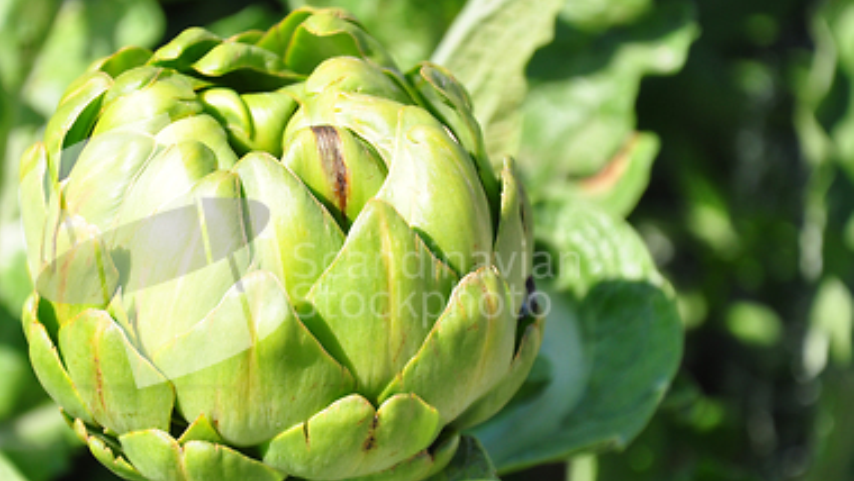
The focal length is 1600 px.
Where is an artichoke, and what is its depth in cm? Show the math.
Location: (273, 261)
Endpoints: (21, 203), (538, 320)
Size in pixels = √((538 − 21)² + (320 − 203)²) = 530 px
Actual size ≈ 10.3 cm
Distance = focal length × actual size / size in pixels = 1600 × 10.3 / 530 = 31.1 cm
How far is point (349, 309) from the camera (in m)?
0.306
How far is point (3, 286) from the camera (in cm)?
43.1
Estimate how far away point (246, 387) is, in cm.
30.5
